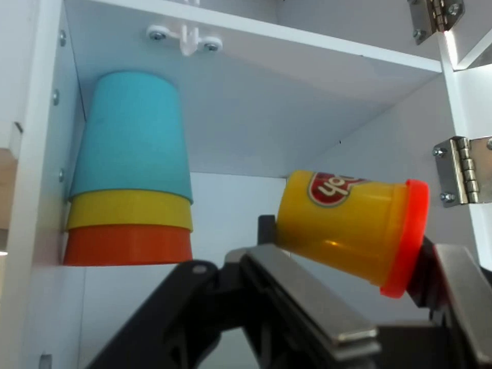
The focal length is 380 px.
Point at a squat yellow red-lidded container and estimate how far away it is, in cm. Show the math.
Position in the image: (346, 222)
Opposite edges: (280, 203), (421, 243)
Size in the image = √((421 - 280)² + (243 - 203)²) = 147 px
True size ≈ 5.7 cm
Distance from the camera = focal length · true size / size in the image = 380 · 5.7 / 147 = 14.7 cm
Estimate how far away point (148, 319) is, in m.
0.088
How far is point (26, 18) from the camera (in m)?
0.161
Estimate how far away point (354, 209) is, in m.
0.145
